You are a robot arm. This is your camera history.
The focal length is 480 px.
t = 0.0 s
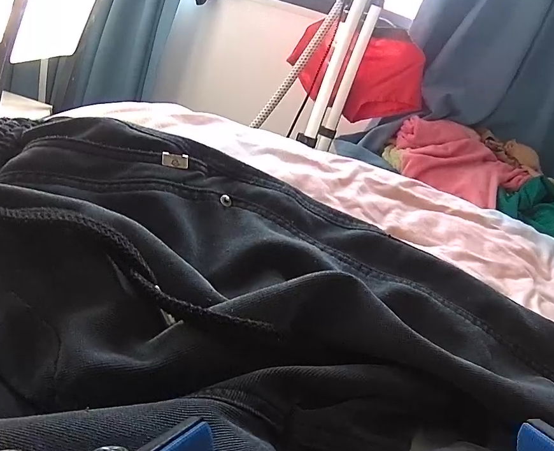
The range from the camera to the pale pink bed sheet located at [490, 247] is 21.7 inches.
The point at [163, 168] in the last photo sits 14.1 inches from the camera.
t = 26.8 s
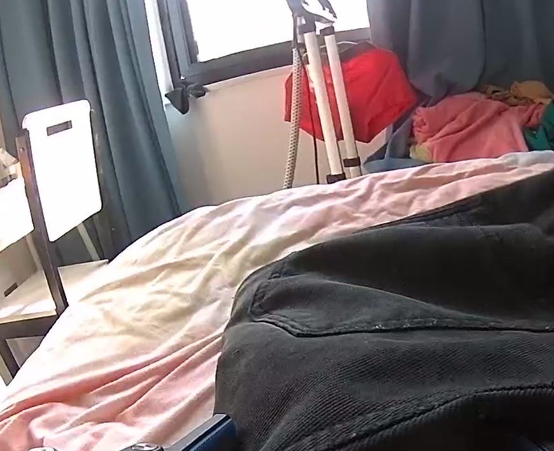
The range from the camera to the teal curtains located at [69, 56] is 70.4 inches.
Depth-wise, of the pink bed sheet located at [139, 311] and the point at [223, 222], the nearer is the pink bed sheet located at [139, 311].
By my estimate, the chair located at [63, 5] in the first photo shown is 44.6 inches from the camera.
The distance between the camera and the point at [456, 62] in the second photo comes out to 60.6 inches.
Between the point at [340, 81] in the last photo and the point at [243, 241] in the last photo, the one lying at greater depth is the point at [340, 81] in the last photo.
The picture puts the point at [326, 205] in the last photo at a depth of 25.3 inches.
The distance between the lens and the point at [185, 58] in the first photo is 67.8 inches.
